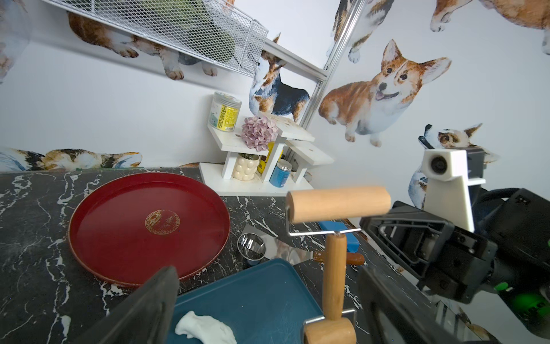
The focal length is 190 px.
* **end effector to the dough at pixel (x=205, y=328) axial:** 3.8 inches
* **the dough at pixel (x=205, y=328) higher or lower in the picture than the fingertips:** lower
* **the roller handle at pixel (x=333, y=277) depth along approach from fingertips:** 2.7 inches
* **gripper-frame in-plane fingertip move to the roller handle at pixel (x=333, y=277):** 2.7 inches right / 3.9 inches down
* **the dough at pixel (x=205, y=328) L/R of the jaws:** left
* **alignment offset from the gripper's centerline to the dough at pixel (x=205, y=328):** 3.8 inches left / 9.9 inches down
